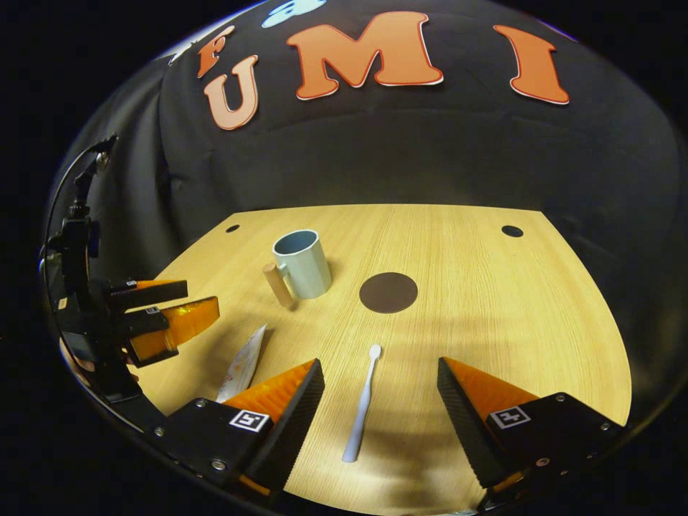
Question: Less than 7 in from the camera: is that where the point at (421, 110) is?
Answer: no

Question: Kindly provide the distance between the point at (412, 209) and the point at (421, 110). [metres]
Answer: 0.294 m

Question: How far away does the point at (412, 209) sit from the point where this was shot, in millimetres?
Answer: 565 mm

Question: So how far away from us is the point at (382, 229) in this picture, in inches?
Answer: 19.4 in

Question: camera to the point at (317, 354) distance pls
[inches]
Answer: 10.0 in

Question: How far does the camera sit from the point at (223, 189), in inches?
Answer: 28.5 in

